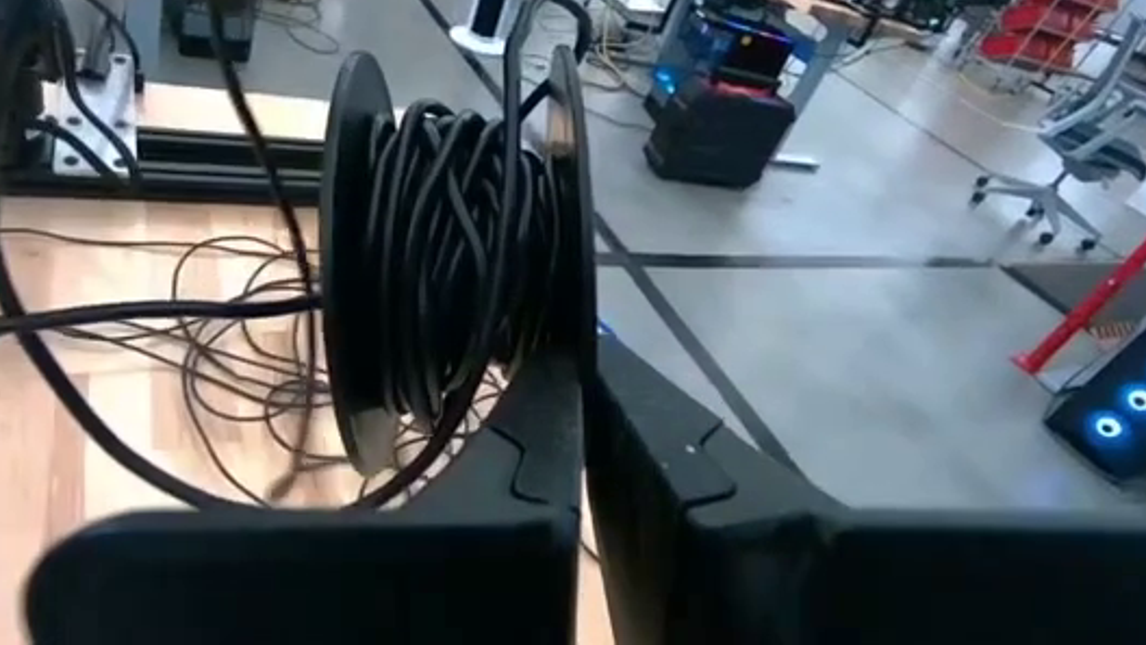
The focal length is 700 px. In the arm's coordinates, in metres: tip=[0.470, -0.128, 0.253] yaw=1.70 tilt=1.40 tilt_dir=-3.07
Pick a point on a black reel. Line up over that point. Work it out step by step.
Black reel: pixel (450, 276)
Going straight down, the gripper lands at: (580, 366)
Error right in the picture ≈ -0.022 m
Error up in the picture ≈ 0.009 m
Picture right, in the arm's axes = (cos(yaw), sin(yaw)) = (cos(1.70), sin(1.70)) = (-0.129, 0.992)
Picture up, in the arm's axes = (-sin(yaw), cos(yaw)) = (-0.992, -0.129)
Move = error right × picture right + error up × picture up = -0.022 × (-0.129, 0.992) + 0.009 × (-0.992, -0.129) = (-0.006, -0.023) m
Goal = tip + move = (0.470, -0.128) + (-0.006, -0.023) = (0.464, -0.151) m
Length of the move = √((-0.006)² + (-0.023)²) = 0.024 m
Lined up to begin with (within 0.02 m)? 0.024 ≥ 0.02, so no
